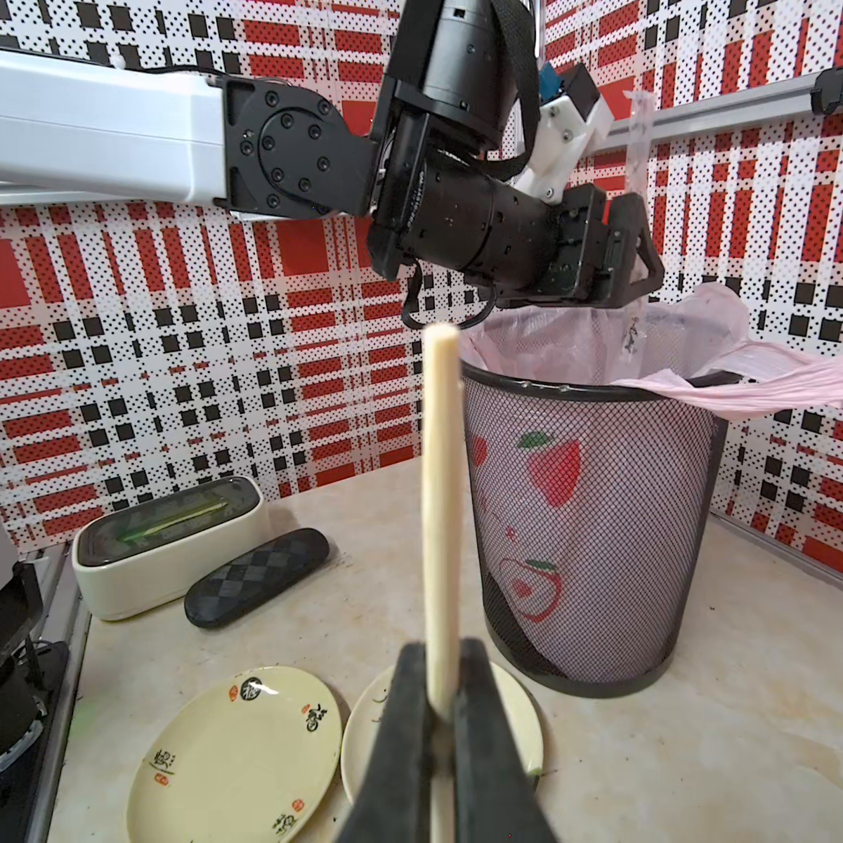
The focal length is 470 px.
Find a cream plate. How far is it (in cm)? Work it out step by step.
Position in the image: (233, 777)
Edge pixels: (147, 754), (338, 754)
Apparent span = 338 − 147 = 191 px
Actual span ≈ 15.1 cm
Distance = focal length × actual span ÷ apparent span = 470 × 15.1 ÷ 191 = 37.2 cm
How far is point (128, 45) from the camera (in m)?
0.545
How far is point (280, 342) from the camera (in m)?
0.718
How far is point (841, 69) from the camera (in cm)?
41.9
